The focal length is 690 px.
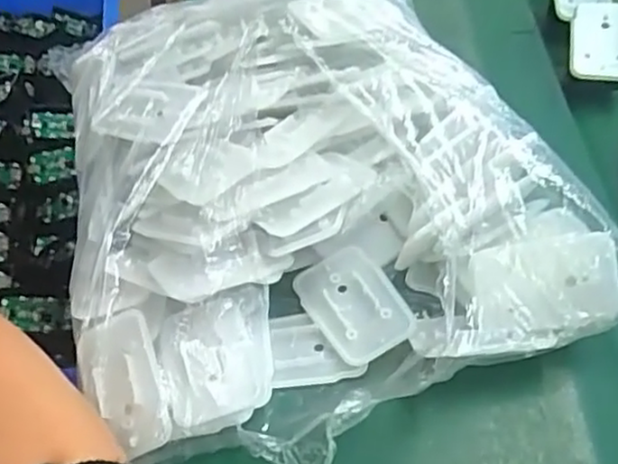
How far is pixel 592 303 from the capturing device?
0.33 meters

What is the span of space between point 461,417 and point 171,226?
0.17 meters

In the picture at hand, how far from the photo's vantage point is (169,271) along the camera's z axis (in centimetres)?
34.8

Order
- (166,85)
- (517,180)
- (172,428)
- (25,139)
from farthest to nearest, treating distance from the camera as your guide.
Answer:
(25,139), (166,85), (517,180), (172,428)

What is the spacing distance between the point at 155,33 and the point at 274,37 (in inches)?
3.25

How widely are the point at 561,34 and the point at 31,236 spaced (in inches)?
19.22

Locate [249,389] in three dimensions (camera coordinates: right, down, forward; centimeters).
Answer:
(-2.8, 7.4, 31.4)

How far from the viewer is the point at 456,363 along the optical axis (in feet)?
1.05

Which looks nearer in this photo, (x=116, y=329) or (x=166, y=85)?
(x=116, y=329)

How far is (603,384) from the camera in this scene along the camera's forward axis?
1.089 feet

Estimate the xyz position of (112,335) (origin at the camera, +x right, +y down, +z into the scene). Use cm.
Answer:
(-9.6, 5.1, 32.8)

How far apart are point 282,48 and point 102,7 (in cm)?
52.5

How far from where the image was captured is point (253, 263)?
34.2cm

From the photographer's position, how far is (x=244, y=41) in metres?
0.42

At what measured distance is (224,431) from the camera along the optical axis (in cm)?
31.0

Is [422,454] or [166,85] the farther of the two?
[166,85]

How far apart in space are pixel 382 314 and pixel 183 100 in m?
0.17

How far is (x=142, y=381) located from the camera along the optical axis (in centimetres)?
31.6

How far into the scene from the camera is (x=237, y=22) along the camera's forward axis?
1.482 ft

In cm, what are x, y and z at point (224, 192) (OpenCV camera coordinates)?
(-4.2, -1.8, 33.6)

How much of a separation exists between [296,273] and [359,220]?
0.04 metres

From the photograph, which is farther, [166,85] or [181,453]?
[166,85]

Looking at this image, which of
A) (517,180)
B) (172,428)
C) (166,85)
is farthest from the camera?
(166,85)
